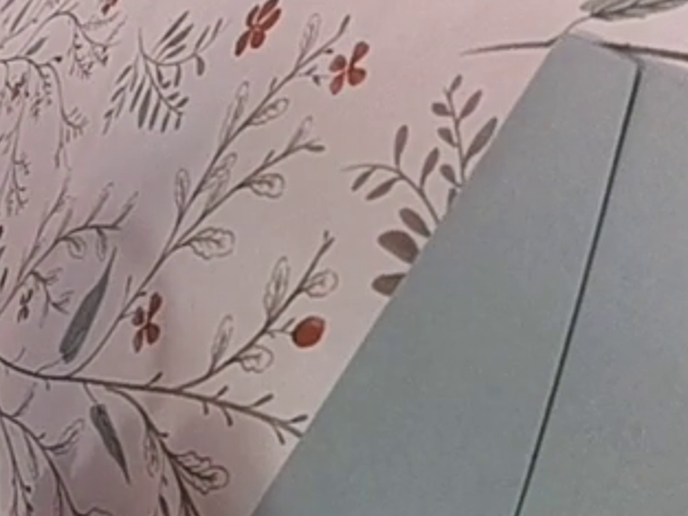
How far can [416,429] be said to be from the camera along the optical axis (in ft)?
0.357

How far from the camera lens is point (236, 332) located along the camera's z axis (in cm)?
14.8

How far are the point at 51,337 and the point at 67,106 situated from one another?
0.102 meters

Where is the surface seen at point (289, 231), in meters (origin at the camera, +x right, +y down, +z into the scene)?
(-0.011, -0.005, 0.146)

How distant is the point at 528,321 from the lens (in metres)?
0.102

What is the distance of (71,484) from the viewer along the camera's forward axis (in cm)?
17.8

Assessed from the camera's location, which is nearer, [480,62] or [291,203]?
[480,62]

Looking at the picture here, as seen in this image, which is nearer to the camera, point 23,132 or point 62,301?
point 62,301

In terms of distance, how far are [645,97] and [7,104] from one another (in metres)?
0.328

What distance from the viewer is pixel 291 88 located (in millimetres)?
163

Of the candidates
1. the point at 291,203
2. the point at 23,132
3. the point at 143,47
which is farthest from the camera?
the point at 23,132

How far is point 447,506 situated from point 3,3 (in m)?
0.491

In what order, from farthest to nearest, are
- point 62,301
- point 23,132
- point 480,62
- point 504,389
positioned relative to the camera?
point 23,132, point 62,301, point 480,62, point 504,389

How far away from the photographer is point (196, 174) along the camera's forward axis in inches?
7.10

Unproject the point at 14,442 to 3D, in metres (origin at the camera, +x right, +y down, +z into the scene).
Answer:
(-0.102, 0.055, 0.211)

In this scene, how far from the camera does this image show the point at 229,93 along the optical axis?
0.182 metres

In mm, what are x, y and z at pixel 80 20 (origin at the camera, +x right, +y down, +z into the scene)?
(-114, -104, 302)

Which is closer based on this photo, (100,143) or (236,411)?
(236,411)

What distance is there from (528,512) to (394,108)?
0.078m

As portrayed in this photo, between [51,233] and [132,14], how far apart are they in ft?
0.277

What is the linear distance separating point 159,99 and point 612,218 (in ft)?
0.491

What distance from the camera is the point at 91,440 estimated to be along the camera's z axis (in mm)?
177

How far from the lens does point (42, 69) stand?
12.55 inches
